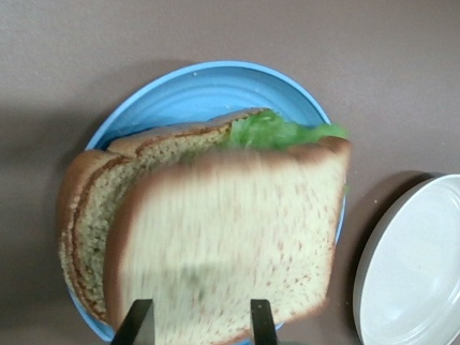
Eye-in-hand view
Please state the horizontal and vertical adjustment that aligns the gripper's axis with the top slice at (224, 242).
About 0.9 cm to the right and 1.8 cm up.
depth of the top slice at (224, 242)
About 21.4 cm from the camera.
